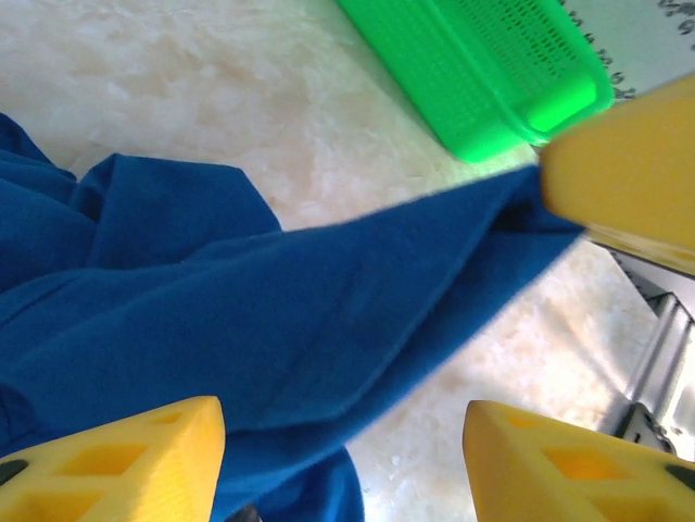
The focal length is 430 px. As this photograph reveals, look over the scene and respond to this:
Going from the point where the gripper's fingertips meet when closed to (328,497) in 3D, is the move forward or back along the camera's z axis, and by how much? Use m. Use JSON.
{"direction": "forward", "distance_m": 0.170}

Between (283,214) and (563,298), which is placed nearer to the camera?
(283,214)

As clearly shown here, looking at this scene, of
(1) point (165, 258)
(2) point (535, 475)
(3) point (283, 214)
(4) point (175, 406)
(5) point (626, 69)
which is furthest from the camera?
(5) point (626, 69)

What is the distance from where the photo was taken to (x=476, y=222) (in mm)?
94

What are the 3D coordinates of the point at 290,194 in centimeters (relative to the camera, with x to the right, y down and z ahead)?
(-4.1, -5.9, 35.6)

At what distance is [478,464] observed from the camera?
0.283 ft

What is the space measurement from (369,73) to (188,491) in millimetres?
463

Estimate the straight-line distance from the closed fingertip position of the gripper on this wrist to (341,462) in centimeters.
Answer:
20.6

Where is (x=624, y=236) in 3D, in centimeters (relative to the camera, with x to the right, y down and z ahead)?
(5.7, -0.6, 8.5)

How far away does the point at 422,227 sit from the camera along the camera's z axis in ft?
0.329

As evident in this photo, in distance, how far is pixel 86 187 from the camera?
235 mm

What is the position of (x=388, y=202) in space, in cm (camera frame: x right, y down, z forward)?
(4.5, -5.8, 40.3)

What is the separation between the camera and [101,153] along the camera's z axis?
0.295 metres

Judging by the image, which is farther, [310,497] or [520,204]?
[310,497]

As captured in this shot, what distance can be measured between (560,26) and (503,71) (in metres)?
0.082

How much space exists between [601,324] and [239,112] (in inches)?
17.67

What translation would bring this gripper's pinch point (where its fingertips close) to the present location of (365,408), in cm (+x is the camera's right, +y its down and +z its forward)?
(0.6, 0.4, 2.0)

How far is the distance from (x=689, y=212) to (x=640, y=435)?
18.69 inches

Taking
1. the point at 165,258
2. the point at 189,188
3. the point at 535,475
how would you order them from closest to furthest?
the point at 535,475 → the point at 165,258 → the point at 189,188

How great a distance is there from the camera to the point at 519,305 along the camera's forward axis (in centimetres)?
43.4

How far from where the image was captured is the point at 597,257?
532 millimetres

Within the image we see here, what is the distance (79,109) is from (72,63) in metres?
0.040

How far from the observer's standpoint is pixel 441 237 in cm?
9.8

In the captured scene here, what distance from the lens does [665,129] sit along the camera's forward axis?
75 millimetres

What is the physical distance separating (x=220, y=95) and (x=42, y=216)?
0.645 feet

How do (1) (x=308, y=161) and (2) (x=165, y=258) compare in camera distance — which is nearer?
(2) (x=165, y=258)

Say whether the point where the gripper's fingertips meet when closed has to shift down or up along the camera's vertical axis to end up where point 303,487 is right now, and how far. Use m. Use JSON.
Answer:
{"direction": "down", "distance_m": 0.104}
